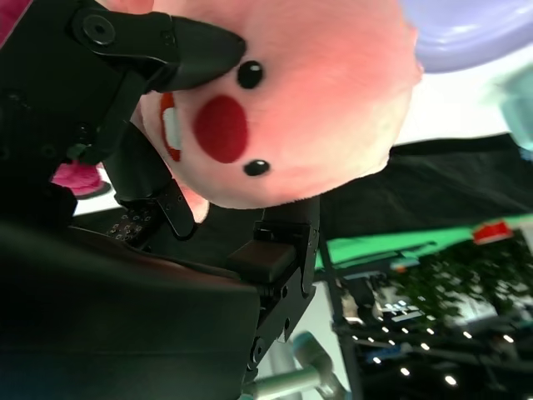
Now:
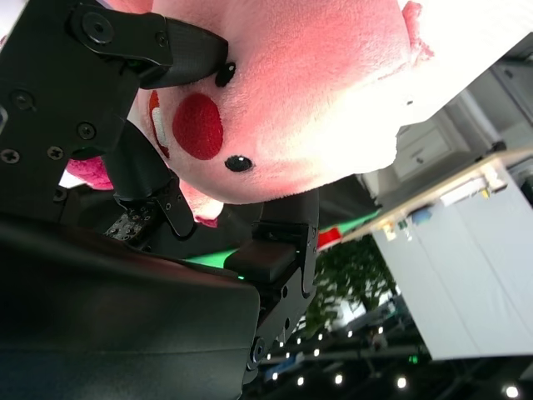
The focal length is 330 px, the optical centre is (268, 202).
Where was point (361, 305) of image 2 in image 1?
[490, 306]
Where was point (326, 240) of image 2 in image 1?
[489, 234]
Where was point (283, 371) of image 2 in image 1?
[387, 357]
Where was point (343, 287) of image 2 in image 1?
[469, 284]
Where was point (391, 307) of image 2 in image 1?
[525, 315]
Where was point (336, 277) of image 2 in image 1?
[461, 272]
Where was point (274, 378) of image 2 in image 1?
[377, 362]
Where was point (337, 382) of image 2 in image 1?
[449, 382]
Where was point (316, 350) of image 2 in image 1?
[424, 344]
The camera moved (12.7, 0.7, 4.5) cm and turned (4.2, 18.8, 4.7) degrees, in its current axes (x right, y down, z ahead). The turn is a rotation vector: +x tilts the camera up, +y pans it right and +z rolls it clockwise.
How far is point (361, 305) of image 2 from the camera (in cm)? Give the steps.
Same point in image 1: (490, 306)
Lens distortion: small
Without the rotation = (490, 306) rotated by (-4.2, -18.8, -4.7) degrees = (368, 304)
Parallax in x = 368 - 361 = 7 px, too small to triangulate
Depth ~ 476.3 cm
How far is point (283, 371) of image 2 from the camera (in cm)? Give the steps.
Same point in image 1: (387, 357)
Lens distortion: small
Without the rotation = (387, 357) rotated by (-4.2, -18.8, -4.7) degrees = (289, 370)
Parallax in x = 289 - 283 = 6 px, too small to triangulate
Depth ~ 572.7 cm
